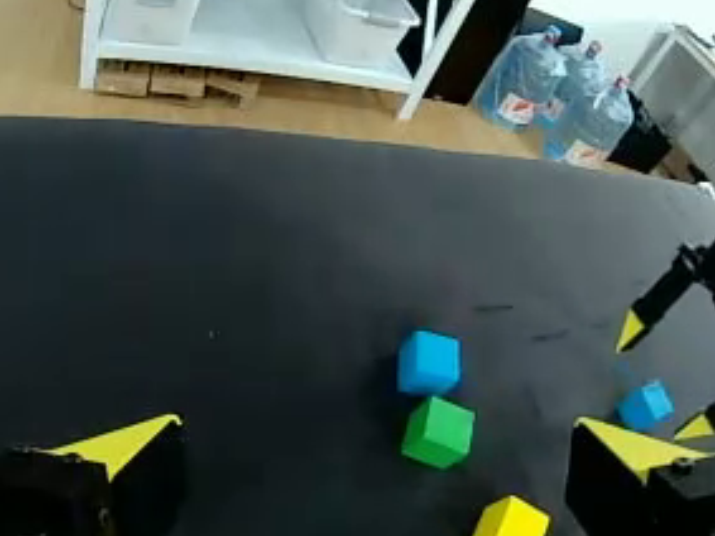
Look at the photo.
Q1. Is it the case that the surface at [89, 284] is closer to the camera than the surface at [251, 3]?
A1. Yes

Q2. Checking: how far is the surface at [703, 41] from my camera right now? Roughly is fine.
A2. 220 cm

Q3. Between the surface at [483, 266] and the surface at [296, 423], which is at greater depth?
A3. The surface at [483, 266]

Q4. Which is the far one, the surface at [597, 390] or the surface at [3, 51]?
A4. The surface at [3, 51]

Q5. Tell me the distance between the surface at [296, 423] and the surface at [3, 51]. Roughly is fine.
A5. 176 cm

